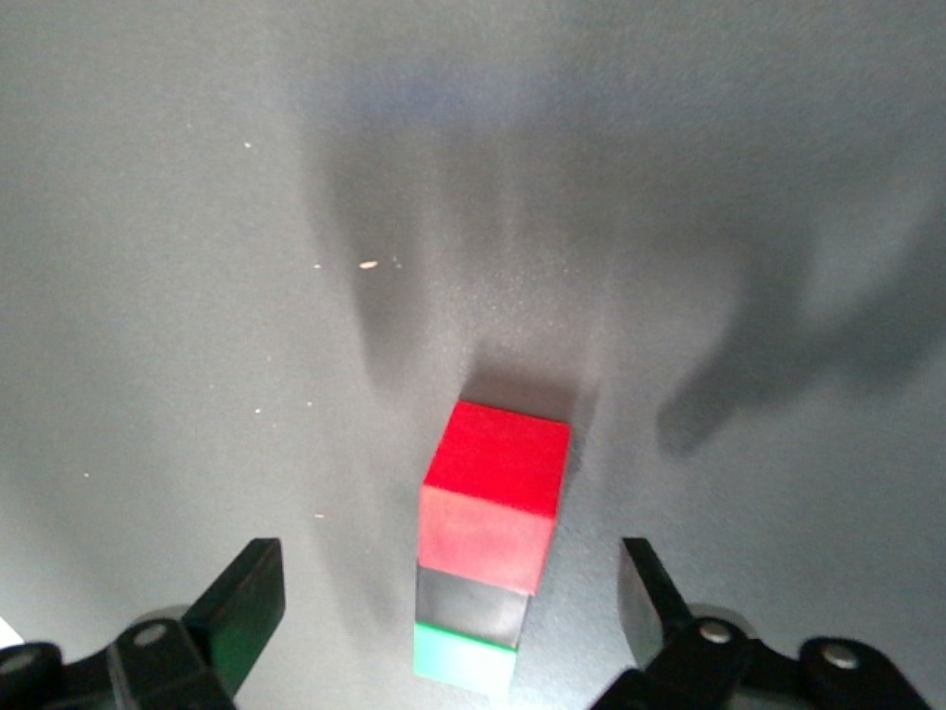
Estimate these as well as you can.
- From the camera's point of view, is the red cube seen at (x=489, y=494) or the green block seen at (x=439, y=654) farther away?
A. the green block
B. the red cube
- A.
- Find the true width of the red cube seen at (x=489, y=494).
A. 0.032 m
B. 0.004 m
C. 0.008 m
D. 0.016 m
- A.
